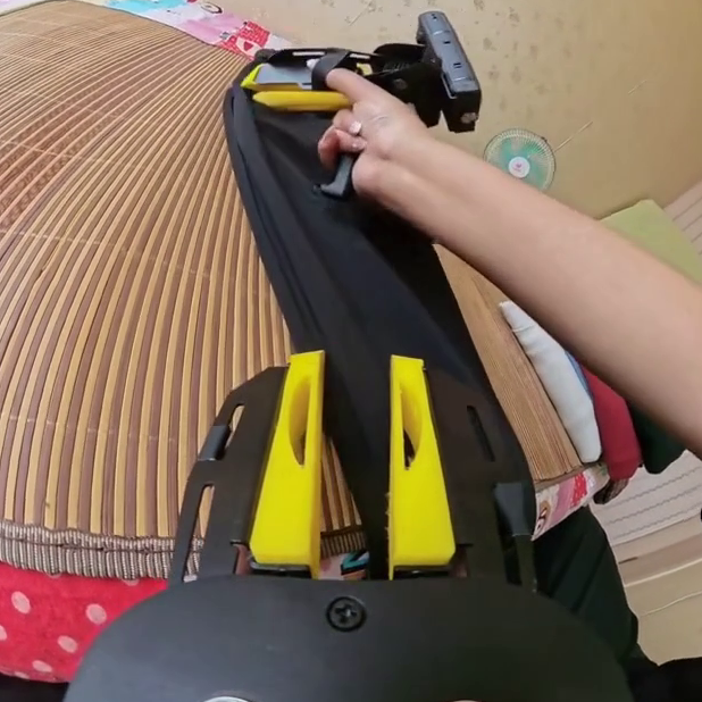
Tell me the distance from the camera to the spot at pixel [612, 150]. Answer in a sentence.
The spot at pixel [612, 150] lies at roughly 155.4 centimetres from the camera.
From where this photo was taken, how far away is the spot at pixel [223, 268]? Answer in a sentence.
The distance between the camera and the spot at pixel [223, 268] comes out to 22.2 centimetres.
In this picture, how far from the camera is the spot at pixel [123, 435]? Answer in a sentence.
The camera depth at the spot at pixel [123, 435] is 12.4 centimetres.
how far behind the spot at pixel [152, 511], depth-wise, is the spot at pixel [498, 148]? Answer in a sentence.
In this image, the spot at pixel [498, 148] is behind the spot at pixel [152, 511] by roughly 129.6 centimetres.
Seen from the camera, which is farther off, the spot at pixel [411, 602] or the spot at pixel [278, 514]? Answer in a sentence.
Ranking the spot at pixel [411, 602] and the spot at pixel [278, 514] by depth, the farther comes out as the spot at pixel [278, 514].
